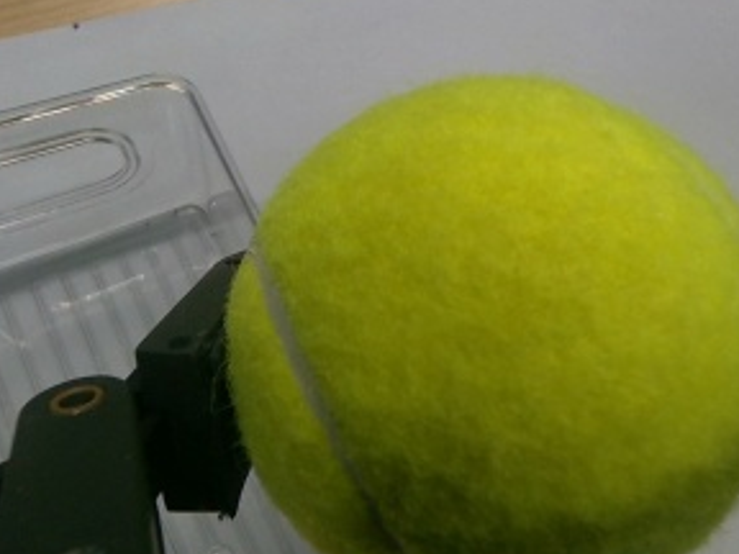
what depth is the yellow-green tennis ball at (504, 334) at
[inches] 2.1
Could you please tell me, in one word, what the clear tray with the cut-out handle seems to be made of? Plastic
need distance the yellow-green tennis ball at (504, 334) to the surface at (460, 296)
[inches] 0.2
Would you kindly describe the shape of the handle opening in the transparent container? An elongated slot with a rounded end.
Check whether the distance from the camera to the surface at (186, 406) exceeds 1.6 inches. yes
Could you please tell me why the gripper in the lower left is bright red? The gripper in the lower left is actually black or very dark, not bright red.
